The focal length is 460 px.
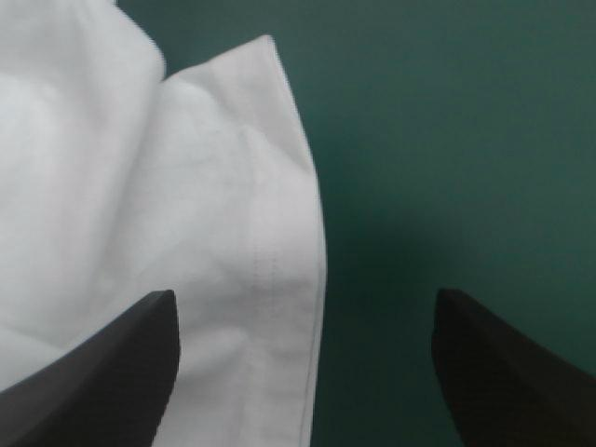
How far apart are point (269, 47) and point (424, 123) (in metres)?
0.060

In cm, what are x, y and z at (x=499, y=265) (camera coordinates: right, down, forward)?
(7.1, 2.3, 16.3)

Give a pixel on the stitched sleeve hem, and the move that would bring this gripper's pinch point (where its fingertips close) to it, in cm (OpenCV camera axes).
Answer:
(280, 270), offset (-0.7, -0.8, 4.1)

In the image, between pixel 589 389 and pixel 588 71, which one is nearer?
pixel 589 389

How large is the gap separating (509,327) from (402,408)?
0.088 meters

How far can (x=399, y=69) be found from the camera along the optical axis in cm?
16.0

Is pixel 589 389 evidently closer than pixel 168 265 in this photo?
Yes

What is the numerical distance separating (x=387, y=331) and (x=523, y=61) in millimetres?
105

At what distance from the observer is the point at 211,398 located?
0.165m

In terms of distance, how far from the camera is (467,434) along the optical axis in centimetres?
10.1

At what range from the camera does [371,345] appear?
0.168 metres

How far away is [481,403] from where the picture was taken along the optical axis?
0.094 meters

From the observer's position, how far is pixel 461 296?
11.3 centimetres

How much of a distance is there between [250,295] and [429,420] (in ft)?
0.262

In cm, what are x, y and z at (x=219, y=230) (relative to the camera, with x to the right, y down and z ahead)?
(-2.8, 1.0, 16.3)

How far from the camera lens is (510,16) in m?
0.157

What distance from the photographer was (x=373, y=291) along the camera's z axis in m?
0.167

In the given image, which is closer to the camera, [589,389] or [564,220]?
[589,389]
